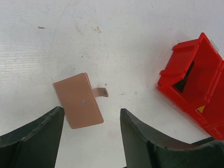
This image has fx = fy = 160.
From the jaws, how far left or right is the red tray at column 166, row 81? Use cm. Number only. Positive means left.
=> -19.0
How far should I advance the hand so its fingertips are level with the red tray at column 166, row 81? Use cm. Number only.
=> 22.3
